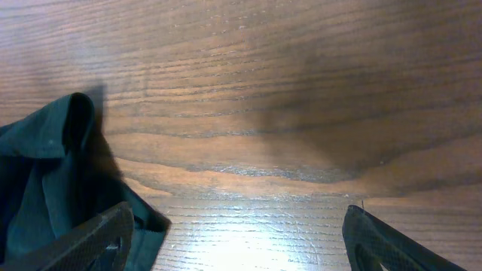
How far forward must the end effector still travel before its fingertips come level with the dark shirt cloth near (x=57, y=192)? Roughly is fine. Reply in plain English.
Close to 7 cm.
Relative to my fingertips, how far to the side is the dark shirt cloth near (x=57, y=192)? Roughly is fine. Reply in plain English.
14 cm left to line up with the dark shirt cloth near (x=57, y=192).
